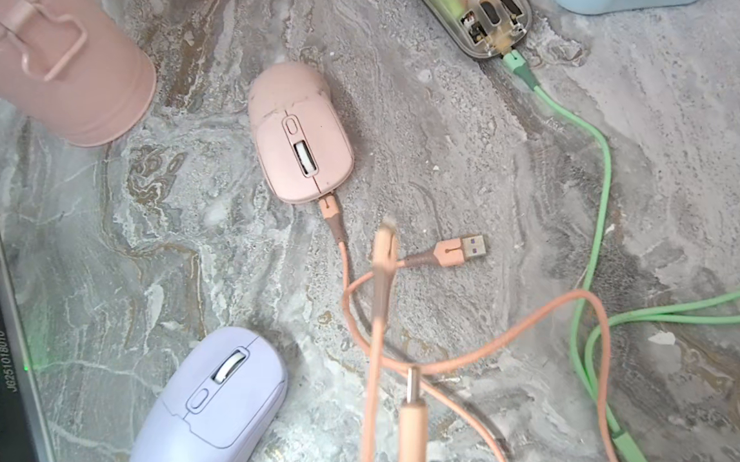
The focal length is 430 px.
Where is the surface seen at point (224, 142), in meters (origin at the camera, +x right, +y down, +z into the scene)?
(-0.105, -0.060, 0.335)

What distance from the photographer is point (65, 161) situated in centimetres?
36.7

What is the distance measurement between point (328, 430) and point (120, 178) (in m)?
0.239

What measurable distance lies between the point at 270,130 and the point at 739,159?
11.13 inches

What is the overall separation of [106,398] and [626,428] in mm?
305

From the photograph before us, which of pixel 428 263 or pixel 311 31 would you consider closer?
pixel 428 263

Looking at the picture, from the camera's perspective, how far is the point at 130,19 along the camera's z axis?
0.409 meters

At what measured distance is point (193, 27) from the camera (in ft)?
1.266

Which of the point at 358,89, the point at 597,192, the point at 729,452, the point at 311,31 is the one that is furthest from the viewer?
the point at 311,31

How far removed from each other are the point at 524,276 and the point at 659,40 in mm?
179

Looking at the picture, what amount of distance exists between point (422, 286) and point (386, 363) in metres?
0.047

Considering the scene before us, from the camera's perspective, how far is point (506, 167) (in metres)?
0.271

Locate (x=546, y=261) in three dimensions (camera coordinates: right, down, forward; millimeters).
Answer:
(104, 17, 244)

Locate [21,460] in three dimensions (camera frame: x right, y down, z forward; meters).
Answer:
(-0.206, 0.129, 0.276)

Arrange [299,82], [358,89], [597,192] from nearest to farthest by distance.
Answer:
[597,192] < [299,82] < [358,89]

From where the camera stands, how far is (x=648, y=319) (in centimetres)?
21.7

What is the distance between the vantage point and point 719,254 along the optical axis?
0.723ft

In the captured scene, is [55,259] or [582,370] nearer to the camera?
[582,370]

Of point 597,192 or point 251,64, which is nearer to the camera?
point 597,192

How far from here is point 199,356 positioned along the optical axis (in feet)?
0.822

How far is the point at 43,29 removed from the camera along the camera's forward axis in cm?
28.9

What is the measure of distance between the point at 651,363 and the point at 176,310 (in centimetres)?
28.6

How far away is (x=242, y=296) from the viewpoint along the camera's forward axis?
287 mm
